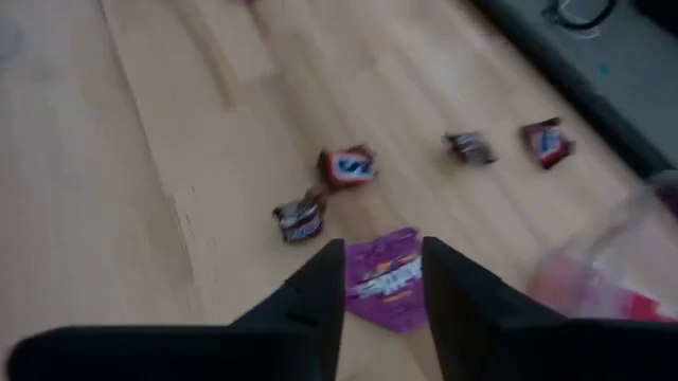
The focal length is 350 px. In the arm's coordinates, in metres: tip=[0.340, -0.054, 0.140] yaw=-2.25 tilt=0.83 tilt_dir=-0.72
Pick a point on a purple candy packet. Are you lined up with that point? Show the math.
Purple candy packet: at (385, 287)
Where the gripper would land if it went straight down: (346, 315)
Gap right in the image ~ 0.028 m
Gap up in the image ~ 0.018 m
Image right, in the arm's axes = (cos(yaw), sin(yaw)) = (cos(-2.25), sin(-2.25)) = (-0.628, -0.778)
Image up, in the arm's axes = (-sin(yaw), cos(yaw)) = (0.778, -0.628)
Move = gap right * image right + gap up * image up = 0.028 * (-0.628, -0.778) + 0.018 * (0.778, -0.628) = (-0.004, -0.033) m
New position = tip + move = (0.340, -0.054) + (-0.004, -0.033) = (0.336, -0.087) m
Length of the move = sqrt((-0.004)**2 + (-0.033)**2) = 0.033 m
Lined up (within 0.02 m)? 0.033 >= 0.02, so no
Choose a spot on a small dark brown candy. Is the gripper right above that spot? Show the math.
Small dark brown candy: at (469, 147)
Where the gripper would land if it went straight down: (346, 315)
Gap right in the image ~ 0.102 m
Gap up in the image ~ 0.132 m
Image right, in the arm's axes = (cos(yaw), sin(yaw)) = (cos(-2.25), sin(-2.25)) = (-0.628, -0.778)
Image up, in the arm's axes = (-sin(yaw), cos(yaw)) = (0.778, -0.628)
Move = gap right * image right + gap up * image up = 0.102 * (-0.628, -0.778) + 0.132 * (0.778, -0.628) = (0.039, -0.162) m
New position = tip + move = (0.340, -0.054) + (0.039, -0.162) = (0.379, -0.216) m
Length of the move = sqrt(0.039**2 + (-0.162)**2) = 0.167 m
Lined up (within 0.02 m)? 0.167 >= 0.02, so no
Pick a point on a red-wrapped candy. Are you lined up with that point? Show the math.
Red-wrapped candy: at (549, 146)
Where the gripper would land if it went straight down: (346, 315)
Gap right in the image ~ 0.179 m
Gap up in the image ~ 0.142 m
Image right, in the arm's axes = (cos(yaw), sin(yaw)) = (cos(-2.25), sin(-2.25)) = (-0.628, -0.778)
Image up, in the arm's axes = (-sin(yaw), cos(yaw)) = (0.778, -0.628)
Move = gap right * image right + gap up * image up = 0.179 * (-0.628, -0.778) + 0.142 * (0.778, -0.628) = (-0.002, -0.228) m
New position = tip + move = (0.340, -0.054) + (-0.002, -0.228) = (0.338, -0.282) m
Length of the move = sqrt((-0.002)**2 + (-0.228)**2) = 0.228 m
Lined up (within 0.02 m)? 0.228 >= 0.02, so no
